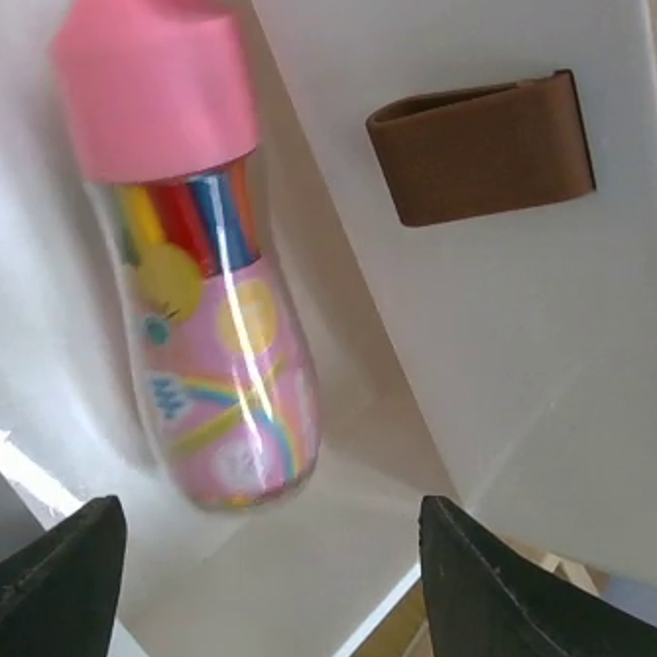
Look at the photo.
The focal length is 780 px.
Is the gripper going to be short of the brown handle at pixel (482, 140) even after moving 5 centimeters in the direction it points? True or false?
False

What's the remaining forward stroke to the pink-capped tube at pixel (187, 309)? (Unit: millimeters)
57 millimeters

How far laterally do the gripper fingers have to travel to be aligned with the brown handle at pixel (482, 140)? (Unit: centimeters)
Right by 3.6 centimeters

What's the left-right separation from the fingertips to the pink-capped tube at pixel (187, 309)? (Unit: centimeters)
Left by 2.0 centimeters

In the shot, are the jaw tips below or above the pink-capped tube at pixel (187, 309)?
Below

